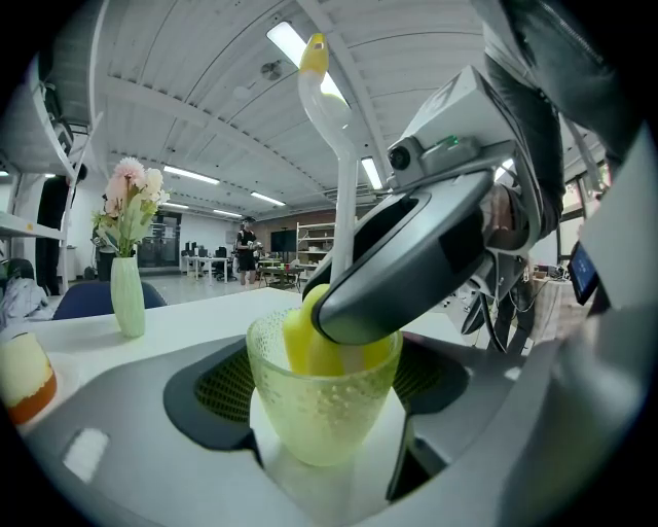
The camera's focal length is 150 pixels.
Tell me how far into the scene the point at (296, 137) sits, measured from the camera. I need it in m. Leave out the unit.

2.16

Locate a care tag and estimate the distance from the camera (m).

not visible

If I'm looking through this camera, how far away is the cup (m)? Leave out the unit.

0.04

